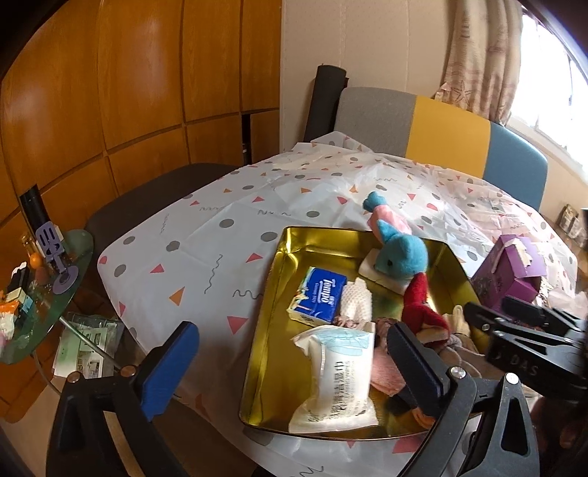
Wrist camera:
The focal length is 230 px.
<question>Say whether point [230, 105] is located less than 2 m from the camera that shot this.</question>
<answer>Yes.</answer>
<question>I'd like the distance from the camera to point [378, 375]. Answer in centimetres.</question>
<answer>19 cm, roughly.</answer>
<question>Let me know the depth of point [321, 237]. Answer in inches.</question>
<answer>Depth: 14 in.</answer>
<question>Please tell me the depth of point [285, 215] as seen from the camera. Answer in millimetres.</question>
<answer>464 mm, roughly.</answer>
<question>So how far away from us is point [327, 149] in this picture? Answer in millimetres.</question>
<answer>About 884 mm.</answer>
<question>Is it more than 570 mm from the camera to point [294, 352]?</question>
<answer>No.</answer>
